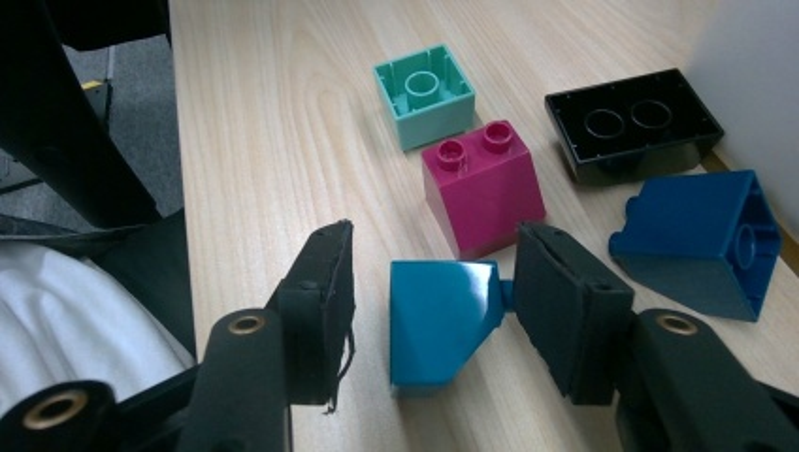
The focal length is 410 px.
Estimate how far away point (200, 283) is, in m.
0.153
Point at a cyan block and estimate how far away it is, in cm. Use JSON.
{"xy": [438, 319], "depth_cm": 9.2}
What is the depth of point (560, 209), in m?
0.150
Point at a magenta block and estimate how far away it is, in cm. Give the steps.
Location: (483, 189)
Edges: (463, 134), (505, 245)
Span in the image = √((505 − 463)² + (245 − 134)²) = 119 px
Physical span ≈ 4.0 cm
Depth = focal length × physical span / span in the image = 410 × 4.0 / 119 = 13.8 cm
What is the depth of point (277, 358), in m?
0.060
